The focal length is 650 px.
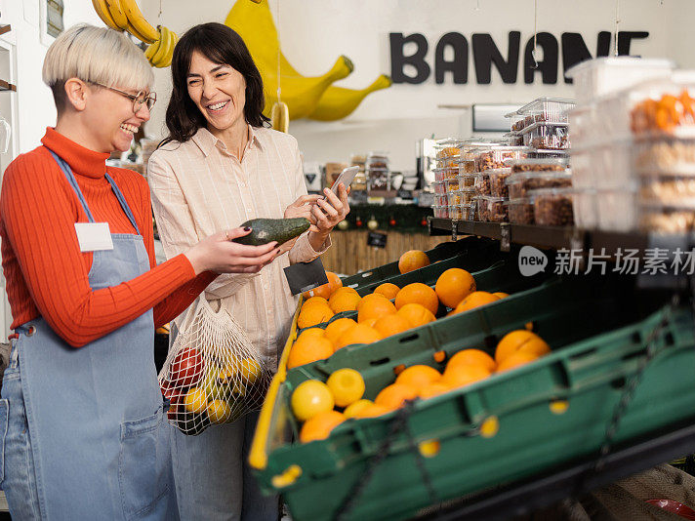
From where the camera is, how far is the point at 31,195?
1.32 metres

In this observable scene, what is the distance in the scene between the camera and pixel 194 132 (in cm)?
211

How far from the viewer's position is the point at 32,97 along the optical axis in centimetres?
454

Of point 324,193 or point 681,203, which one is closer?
point 681,203

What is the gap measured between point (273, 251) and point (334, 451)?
819mm

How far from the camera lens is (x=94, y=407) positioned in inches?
57.8

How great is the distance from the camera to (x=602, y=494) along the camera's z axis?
5.22ft

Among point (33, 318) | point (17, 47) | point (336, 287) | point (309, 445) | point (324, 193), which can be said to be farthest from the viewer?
point (17, 47)

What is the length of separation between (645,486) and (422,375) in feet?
3.63

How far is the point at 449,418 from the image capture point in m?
0.88

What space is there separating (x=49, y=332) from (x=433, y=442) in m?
0.95

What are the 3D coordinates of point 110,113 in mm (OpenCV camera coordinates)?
(-528, -328, 1436)

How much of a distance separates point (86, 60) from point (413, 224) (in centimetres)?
373

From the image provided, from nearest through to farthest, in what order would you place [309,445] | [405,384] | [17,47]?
1. [309,445]
2. [405,384]
3. [17,47]

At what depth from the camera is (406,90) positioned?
7335mm

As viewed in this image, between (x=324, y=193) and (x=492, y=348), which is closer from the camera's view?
(x=492, y=348)

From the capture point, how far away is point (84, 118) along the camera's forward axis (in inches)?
56.5

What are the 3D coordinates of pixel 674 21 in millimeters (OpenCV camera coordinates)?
(3696, -2694, 7298)

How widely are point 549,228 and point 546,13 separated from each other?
6.85 metres

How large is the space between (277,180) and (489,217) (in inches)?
29.0

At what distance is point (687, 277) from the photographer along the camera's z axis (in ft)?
3.02

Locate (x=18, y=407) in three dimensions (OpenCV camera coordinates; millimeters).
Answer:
(-719, 321, 1405)
